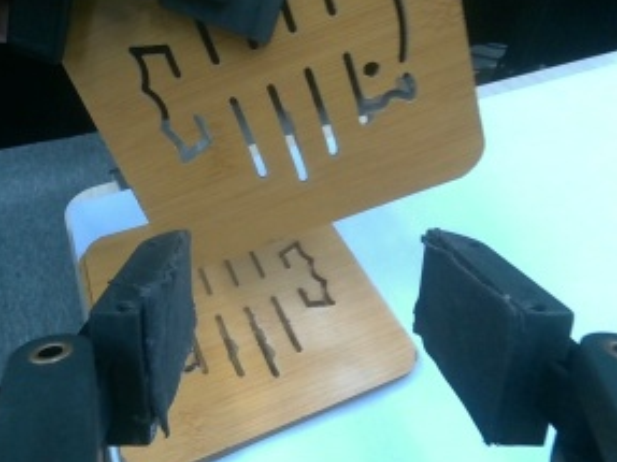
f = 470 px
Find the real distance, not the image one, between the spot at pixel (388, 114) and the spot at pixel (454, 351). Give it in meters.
approx. 0.119 m

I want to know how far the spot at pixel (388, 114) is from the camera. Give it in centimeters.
approx. 18.6 cm

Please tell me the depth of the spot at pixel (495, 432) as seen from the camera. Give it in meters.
approx. 0.076 m

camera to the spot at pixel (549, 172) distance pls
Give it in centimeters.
approx. 33.9 cm

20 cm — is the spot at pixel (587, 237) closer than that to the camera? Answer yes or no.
no

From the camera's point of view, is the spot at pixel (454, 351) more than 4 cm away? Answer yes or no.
yes

